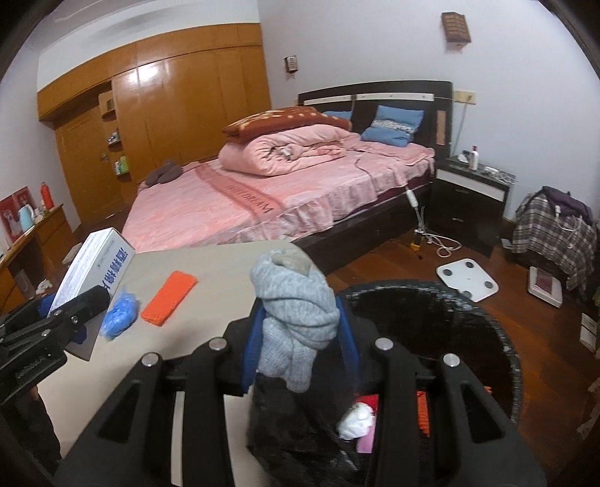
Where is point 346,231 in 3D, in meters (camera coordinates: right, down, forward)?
(0.216, -0.065, 1.080)

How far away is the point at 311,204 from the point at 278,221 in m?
0.161

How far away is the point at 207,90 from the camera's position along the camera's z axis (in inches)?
97.47

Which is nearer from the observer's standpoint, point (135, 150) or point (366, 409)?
point (366, 409)

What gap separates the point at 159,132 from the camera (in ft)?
7.823

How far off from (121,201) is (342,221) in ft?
11.353

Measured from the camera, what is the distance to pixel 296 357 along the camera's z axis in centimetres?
9.4

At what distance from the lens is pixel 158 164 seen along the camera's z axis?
8.463ft

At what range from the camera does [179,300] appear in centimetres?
37.3

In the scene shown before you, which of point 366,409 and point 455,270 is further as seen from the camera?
point 455,270

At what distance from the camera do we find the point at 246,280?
16.37 inches

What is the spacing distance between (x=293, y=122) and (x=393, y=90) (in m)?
1.022

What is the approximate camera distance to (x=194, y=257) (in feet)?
1.633

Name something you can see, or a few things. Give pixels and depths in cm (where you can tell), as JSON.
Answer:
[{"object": "knotted grey sock", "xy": [294, 315], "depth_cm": 9.2}, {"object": "white scale", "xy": [467, 279], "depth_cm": 92.9}, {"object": "nightstand", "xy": [473, 199], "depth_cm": 100.9}, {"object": "pink bed", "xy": [269, 195], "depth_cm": 95.0}, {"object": "black-lined trash bin", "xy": [488, 330], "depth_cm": 22.7}, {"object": "plaid bag", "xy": [555, 225]}]

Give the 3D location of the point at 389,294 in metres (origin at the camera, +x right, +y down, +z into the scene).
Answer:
(0.131, 0.074, 0.320)

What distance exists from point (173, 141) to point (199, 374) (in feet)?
11.050

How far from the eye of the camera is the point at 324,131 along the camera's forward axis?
1.207m

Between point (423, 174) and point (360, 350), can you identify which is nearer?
point (360, 350)
